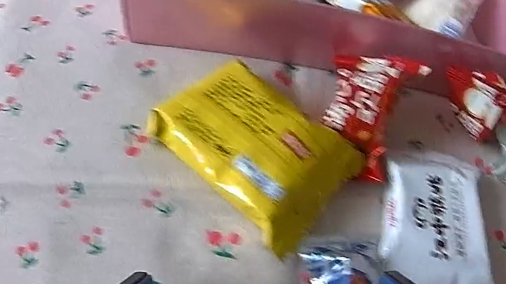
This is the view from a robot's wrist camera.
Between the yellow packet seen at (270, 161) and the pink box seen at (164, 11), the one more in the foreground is the yellow packet.
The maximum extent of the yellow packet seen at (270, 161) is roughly 3 inches.
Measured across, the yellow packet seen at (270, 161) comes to 2 inches.
